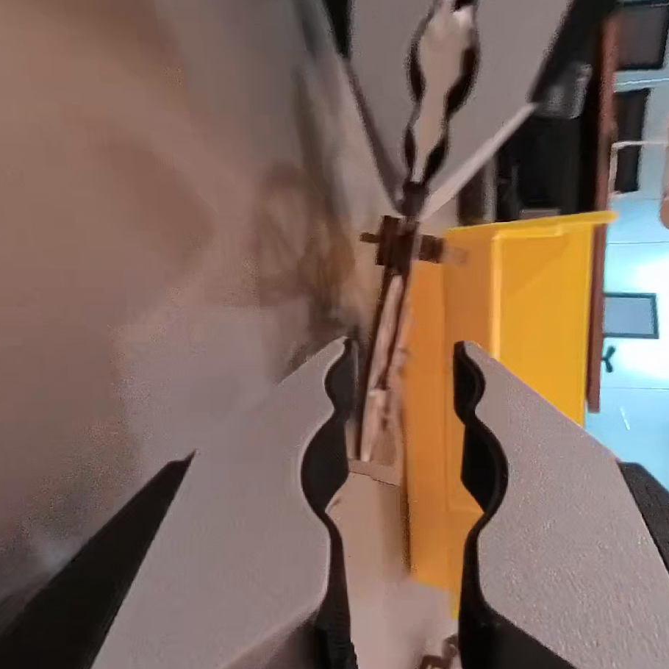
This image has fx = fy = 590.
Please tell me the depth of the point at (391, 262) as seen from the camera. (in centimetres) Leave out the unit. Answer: 20.5
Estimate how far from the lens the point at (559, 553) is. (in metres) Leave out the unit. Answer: 0.073
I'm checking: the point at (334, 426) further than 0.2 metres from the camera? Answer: no
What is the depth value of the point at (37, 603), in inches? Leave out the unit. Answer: 2.9
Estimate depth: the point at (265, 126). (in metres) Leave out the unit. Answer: 0.175
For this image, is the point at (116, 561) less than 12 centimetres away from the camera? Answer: yes
